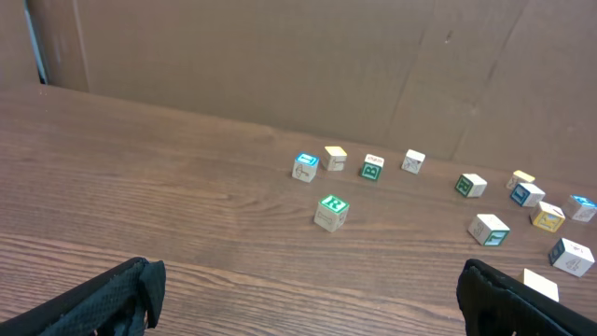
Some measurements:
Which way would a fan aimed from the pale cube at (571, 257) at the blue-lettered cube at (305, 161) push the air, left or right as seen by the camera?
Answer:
Left
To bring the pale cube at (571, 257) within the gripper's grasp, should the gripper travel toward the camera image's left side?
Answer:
No
